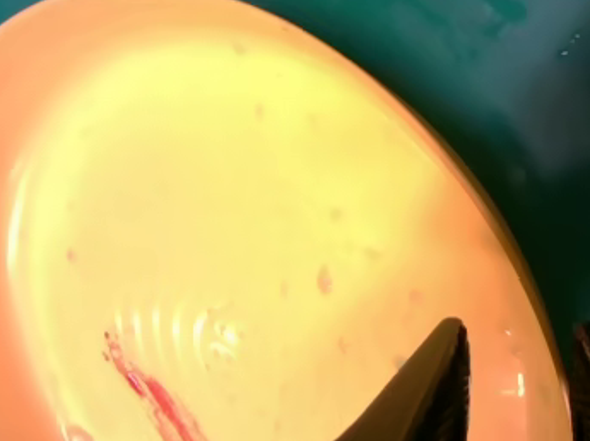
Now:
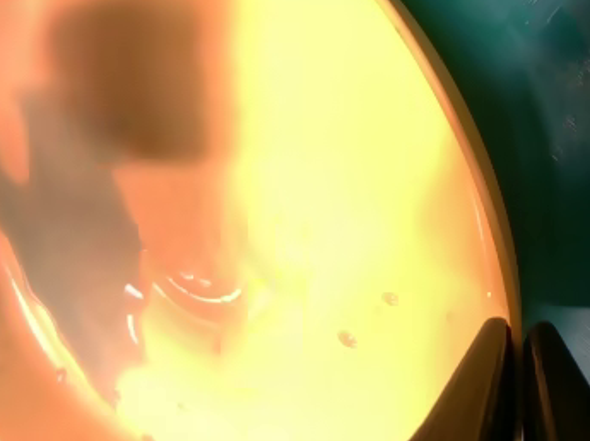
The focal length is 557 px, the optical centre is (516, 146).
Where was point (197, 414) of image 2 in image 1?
out of view
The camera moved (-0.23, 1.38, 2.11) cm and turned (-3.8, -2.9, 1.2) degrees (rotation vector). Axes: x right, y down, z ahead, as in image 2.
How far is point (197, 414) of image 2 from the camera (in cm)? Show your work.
Same point in image 1: out of view, so can't triangulate
Estimated depth ≈ 14.9 cm
